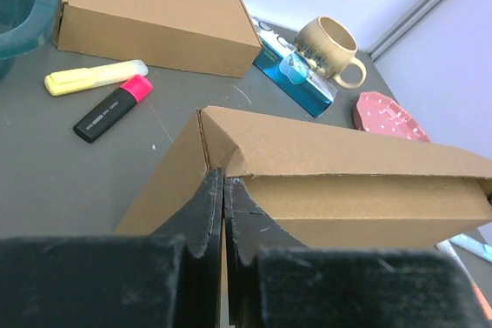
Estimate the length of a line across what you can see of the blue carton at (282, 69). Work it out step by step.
Actual size ≈ 5.8 cm
Edge pixels: (273, 81), (297, 54)
Apparent size = √((297 − 273)² + (81 − 54)²) = 36 px
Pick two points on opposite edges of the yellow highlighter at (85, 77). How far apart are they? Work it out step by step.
Actual size ≈ 11.6 cm
Edge pixels: (45, 86), (144, 65)
Apparent size = √((144 − 45)² + (86 − 65)²) = 101 px
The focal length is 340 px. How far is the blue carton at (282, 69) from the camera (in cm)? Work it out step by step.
Depth = focal length × actual size ÷ apparent size = 340 × 5.8 ÷ 36 = 54.8 cm
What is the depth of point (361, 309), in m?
0.03
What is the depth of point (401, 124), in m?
0.67
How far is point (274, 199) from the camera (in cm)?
18.2
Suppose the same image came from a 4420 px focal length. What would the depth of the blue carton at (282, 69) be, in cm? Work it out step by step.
Depth = focal length × actual size ÷ apparent size = 4420 × 5.8 ÷ 36 = 712.1 cm
